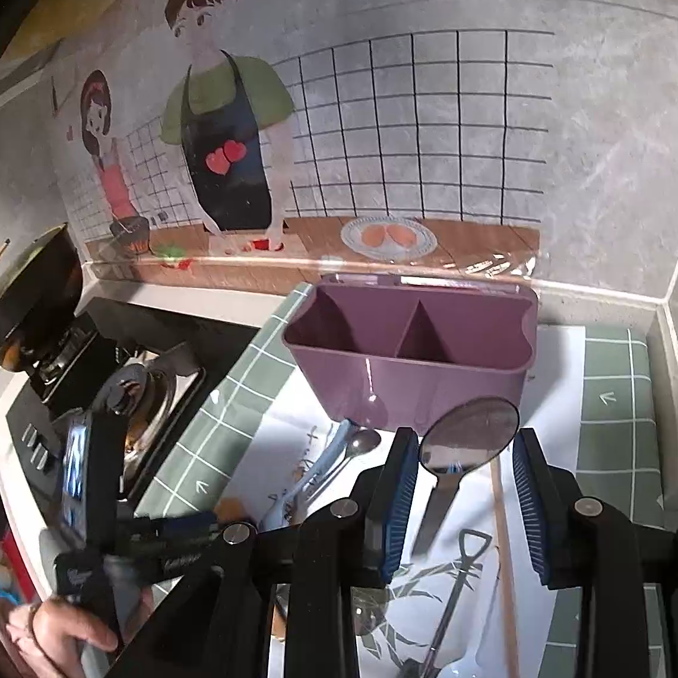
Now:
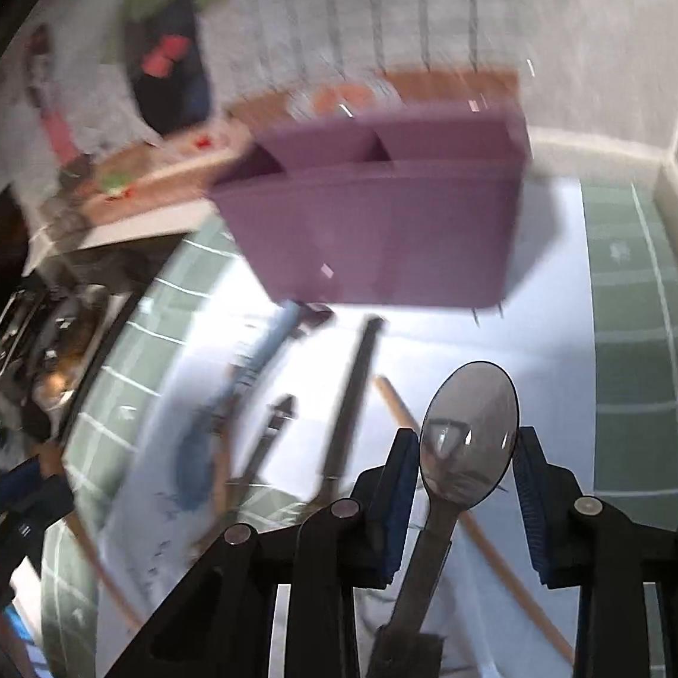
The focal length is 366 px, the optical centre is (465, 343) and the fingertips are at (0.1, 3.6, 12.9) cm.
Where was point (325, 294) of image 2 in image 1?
[372, 417]
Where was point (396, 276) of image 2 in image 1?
[431, 417]
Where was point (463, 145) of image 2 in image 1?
[488, 319]
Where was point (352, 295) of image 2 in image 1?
[395, 422]
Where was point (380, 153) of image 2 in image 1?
[423, 317]
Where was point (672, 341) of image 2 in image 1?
[634, 476]
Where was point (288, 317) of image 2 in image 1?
[342, 432]
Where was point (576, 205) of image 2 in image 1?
[578, 350]
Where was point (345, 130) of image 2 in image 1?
[395, 295]
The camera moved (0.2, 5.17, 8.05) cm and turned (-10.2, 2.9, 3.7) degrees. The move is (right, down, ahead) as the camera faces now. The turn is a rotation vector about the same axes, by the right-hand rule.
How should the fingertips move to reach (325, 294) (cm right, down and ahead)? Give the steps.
Match in image 1: (372, 417)
Lens distortion: too large to triangulate
Depth by eye ≈ 23.1 cm
Right of the camera ≈ -9.4 cm
Down from the camera ≈ -3.3 cm
From the fingertips = (right, down, depth) - fingertips = (-9.4, -3.3, 23.1) - (0.1, 3.6, 12.9) = (-9.5, -6.9, 10.2) cm
Between the fingers? no
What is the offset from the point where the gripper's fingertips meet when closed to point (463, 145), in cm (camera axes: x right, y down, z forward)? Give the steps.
Match in image 1: (488, 319)
Lens distortion: too large to triangulate
Depth by eye ≈ 20.7 cm
Right of the camera ≈ -0.1 cm
Down from the camera ≈ -12.5 cm
From the fingertips = (right, down, depth) - fingertips = (-0.1, -12.5, 20.7) - (0.1, 3.6, 12.9) = (-0.2, -16.1, 7.8) cm
Between the fingers? no
